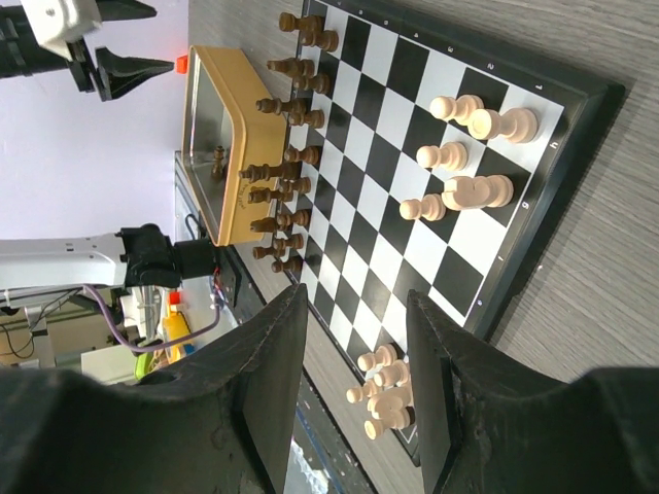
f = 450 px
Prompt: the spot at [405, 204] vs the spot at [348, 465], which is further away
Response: The spot at [348, 465]

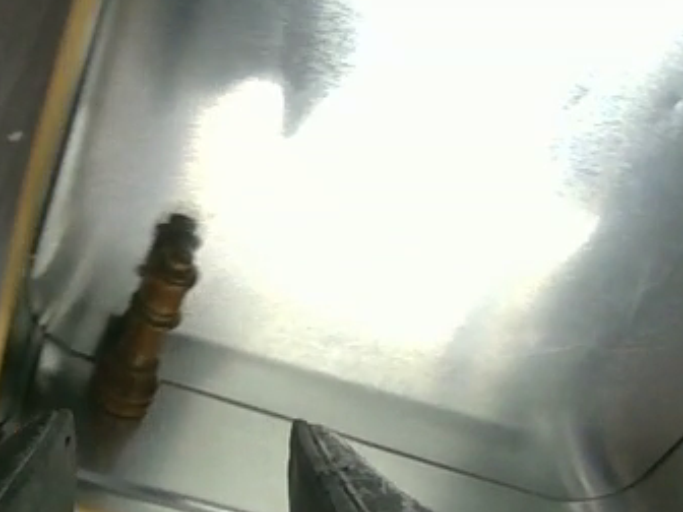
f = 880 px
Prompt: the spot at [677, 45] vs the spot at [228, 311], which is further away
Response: The spot at [228, 311]

